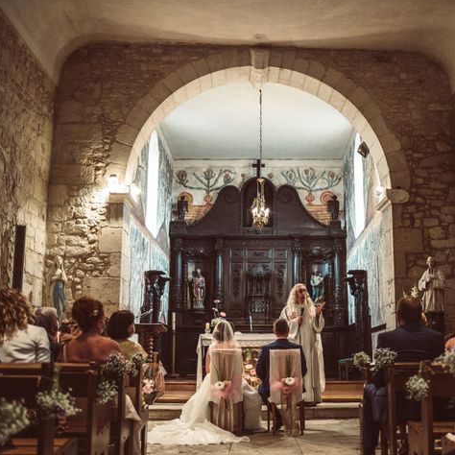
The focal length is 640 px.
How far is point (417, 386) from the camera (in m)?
3.920
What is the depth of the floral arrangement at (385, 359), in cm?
488.3
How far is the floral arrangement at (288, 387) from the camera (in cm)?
740.8
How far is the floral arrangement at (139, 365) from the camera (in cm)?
502.7
